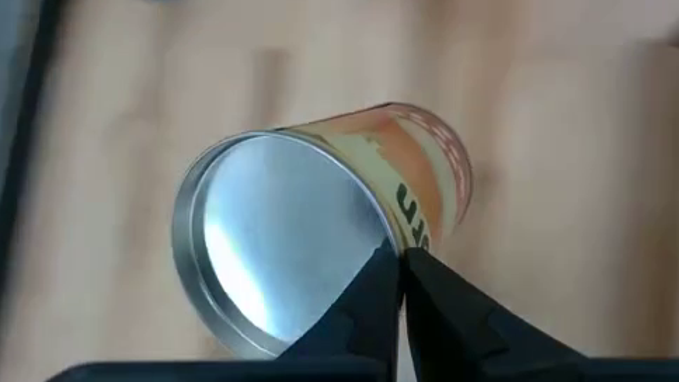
Query: Looking at this photo, what's the depth of pixel column 636, row 327? A rough figure will do.
Result: 31 cm
Query: When you look at this photo, can you tell me which of the two, pixel column 68, row 122 or pixel column 515, row 117, is positioned farther away from the camera that took it?
Result: pixel column 68, row 122
Query: Depth reading at pixel column 41, row 21? A rough figure will do.
Result: 42 cm
Query: Which is more close to camera, pixel column 319, row 142 or pixel column 335, row 33?
Result: pixel column 319, row 142
Query: distance camera pixel column 515, row 336
A rough figure will do.
Result: 6 cm
Query: need distance pixel column 41, row 21 to pixel column 68, row 122
A rough figure will do.
Result: 9 cm
